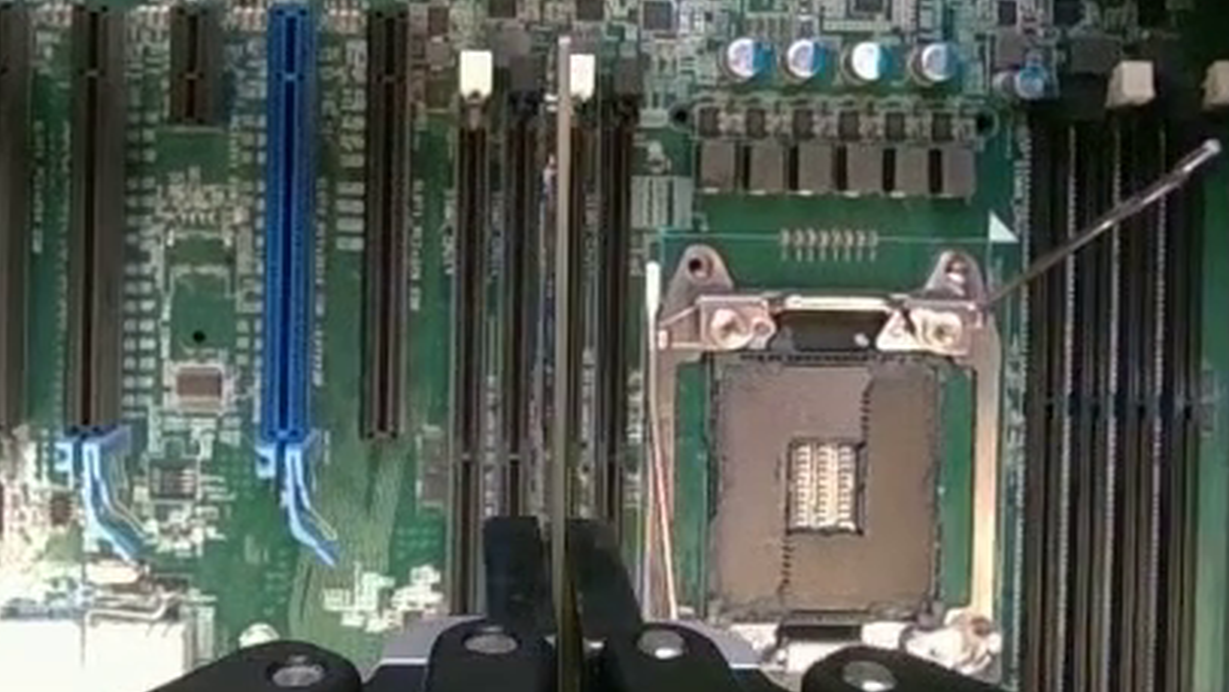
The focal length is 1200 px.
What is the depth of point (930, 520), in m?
0.26
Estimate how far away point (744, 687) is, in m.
0.10
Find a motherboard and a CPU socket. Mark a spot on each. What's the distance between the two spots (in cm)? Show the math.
Motherboard: pixel (186, 329), depth: about 25.7 cm
CPU socket: pixel (823, 468), depth: about 25.8 cm
Gap in the image plane: about 14.1 cm
Depth gap = 25.8 - 25.7 = 0.1 cm
Total distance = sqrt(gap in the image plane^2 + depth gap^2) = sqrt(14.1^2 + 0.1^2) = 14.1 cm
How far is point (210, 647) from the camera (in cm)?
25.6
